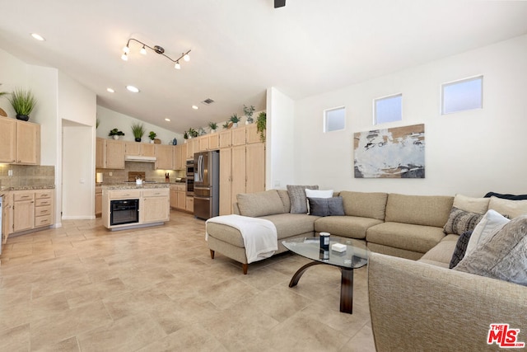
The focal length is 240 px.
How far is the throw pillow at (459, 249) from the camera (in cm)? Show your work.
Edges: (466, 231), (453, 267)
Real size ≈ 24.4 cm
Apparent size = sqrt((466 - 453)^2 + (267 - 231)^2) = 38 px
Depth = focal length * real size / apparent size = 240 * 24.4 / 38 = 154.1 cm
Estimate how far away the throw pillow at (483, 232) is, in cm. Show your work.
Edges: (463, 257), (509, 219)
Real size ≈ 33.1 cm
Apparent size = sqrt((509 - 463)^2 + (257 - 219)^2) = 60 px
Depth = focal length * real size / apparent size = 240 * 33.1 / 60 = 132.4 cm
